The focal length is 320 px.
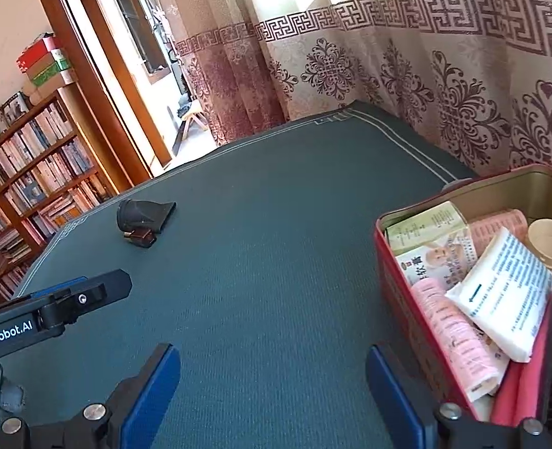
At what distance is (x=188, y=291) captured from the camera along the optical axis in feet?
0.947

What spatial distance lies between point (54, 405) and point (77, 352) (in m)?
0.066

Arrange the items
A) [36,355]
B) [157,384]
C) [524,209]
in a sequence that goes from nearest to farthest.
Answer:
[157,384], [524,209], [36,355]

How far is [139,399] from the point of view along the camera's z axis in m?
0.073

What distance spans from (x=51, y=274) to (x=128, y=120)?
152.9 cm

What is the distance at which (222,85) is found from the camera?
0.817 metres

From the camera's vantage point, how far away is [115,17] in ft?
7.487

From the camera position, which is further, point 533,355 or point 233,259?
point 233,259

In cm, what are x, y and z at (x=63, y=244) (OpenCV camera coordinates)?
(-45.7, 2.8, 56.4)

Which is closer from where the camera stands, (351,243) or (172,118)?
(351,243)

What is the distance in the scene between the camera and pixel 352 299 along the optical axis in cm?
22.3

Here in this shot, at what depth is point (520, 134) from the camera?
19.9cm

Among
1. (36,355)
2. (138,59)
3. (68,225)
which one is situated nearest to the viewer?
(36,355)

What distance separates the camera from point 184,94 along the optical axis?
3959mm

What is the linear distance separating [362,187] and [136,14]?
4699 mm

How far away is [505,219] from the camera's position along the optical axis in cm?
19.6

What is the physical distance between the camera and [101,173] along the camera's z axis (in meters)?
1.564

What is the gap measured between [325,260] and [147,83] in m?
3.311

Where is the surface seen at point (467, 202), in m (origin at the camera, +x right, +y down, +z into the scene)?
(0.143, -0.020, 0.203)

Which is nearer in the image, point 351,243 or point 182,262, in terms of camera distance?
point 351,243

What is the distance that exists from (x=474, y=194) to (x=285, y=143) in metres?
0.374

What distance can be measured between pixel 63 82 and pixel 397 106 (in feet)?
5.379

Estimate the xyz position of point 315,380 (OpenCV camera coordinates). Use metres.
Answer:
(0.026, 0.098, 0.179)
